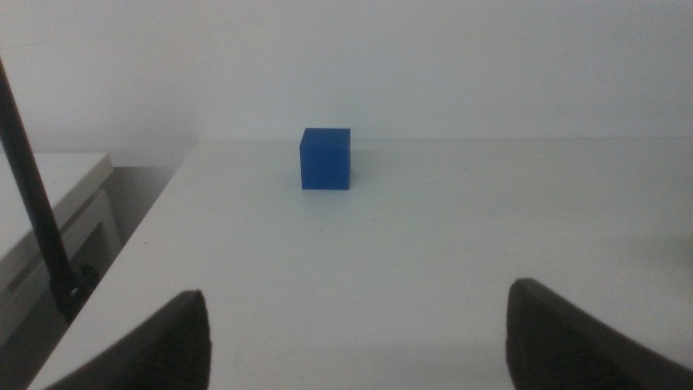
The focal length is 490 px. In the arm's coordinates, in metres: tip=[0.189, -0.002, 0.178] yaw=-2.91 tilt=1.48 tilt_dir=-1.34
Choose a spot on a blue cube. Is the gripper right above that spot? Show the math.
Blue cube: at (326, 142)
Where the gripper would land: below the picture
Offset right in the picture ≈ -0.026 m
Offset up in the picture ≈ 0.389 m
Picture right, in the arm's axes = (cos(yaw), sin(yaw)) = (cos(-2.91), sin(-2.91)) = (-0.973, -0.230)
Picture up, in the arm's axes = (-sin(yaw), cos(yaw)) = (0.230, -0.973)
Move = offset right × picture right + offset up × picture up = -0.026 × (-0.973, -0.230) + 0.389 × (0.230, -0.973) = (0.115, -0.373) m
Goal = tip + move = (0.189, -0.002) + (0.115, -0.373) = (0.304, -0.375) m
Distance to move = √(0.115² + (-0.373)²) = 0.390 m
Lined up (within 0.02 m)? 0.390 ≥ 0.02, so no
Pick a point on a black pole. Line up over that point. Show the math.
Black pole: at (70, 294)
Where the gripper would land: below the picture
Offset right in the picture ≈ -0.264 m
Offset up in the picture ≈ 0.276 m
Picture right, in the arm's axes = (cos(yaw), sin(yaw)) = (cos(-2.91), sin(-2.91)) = (-0.973, -0.230)
Picture up, in the arm's axes = (-sin(yaw), cos(yaw)) = (0.230, -0.973)
Move = offset right × picture right + offset up × picture up = -0.264 × (-0.973, -0.230) + 0.276 × (0.230, -0.973) = (0.320, -0.208) m
Goal = tip + move = (0.189, -0.002) + (0.320, -0.208) = (0.509, -0.210) m
Distance to move = √(0.320² + (-0.208)²) = 0.382 m
Lined up to begin with (within 0.02 m)? 0.382 ≥ 0.02, so no
